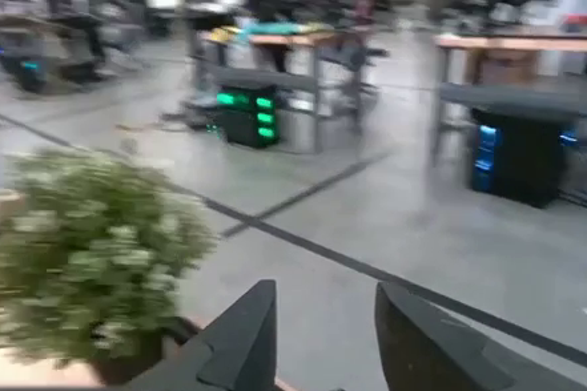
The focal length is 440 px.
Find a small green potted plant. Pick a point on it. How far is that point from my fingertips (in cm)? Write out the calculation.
Where the fingertips would meet: at (320, 309), depth: about 10.9 cm
Small green potted plant: at (92, 249), depth: about 28.4 cm
Ahead = object depth - fingertip depth = 28.4 - 10.9 = 17.5 cm
Right of the fingertips: about -13.3 cm
Down from the fingertips: about -0.9 cm
Total distance = sqrt(ahead^2 + right^2 + down^2) = sqrt(17.5^2 + (-13.3)^2 + (-0.9)^2) = 22.0 cm
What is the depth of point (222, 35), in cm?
344.1
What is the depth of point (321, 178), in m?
2.949
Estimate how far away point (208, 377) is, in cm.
6.3
